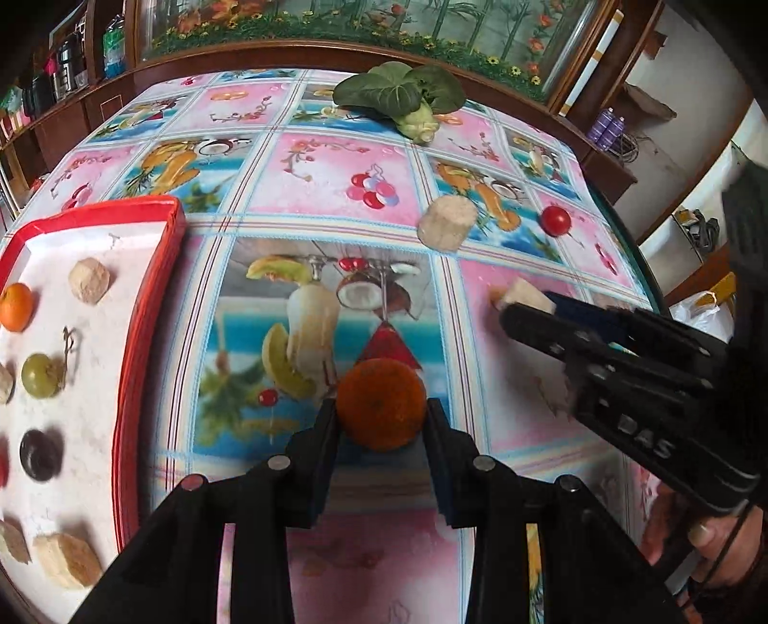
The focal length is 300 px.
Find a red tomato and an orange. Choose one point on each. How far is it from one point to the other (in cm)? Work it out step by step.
Red tomato: pixel (556, 220), depth ≈ 22.8 cm
Orange: pixel (382, 395), depth ≈ 9.9 cm
Difference in the image plane ≈ 20.8 cm
Depth difference = 22.8 − 9.9 = 12.9 cm
Distance = √(difference in the image plane² + depth difference²) = √(20.8² + 12.9²) = 24.5 cm
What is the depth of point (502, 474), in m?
0.066
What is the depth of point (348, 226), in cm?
17.9
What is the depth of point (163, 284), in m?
0.115
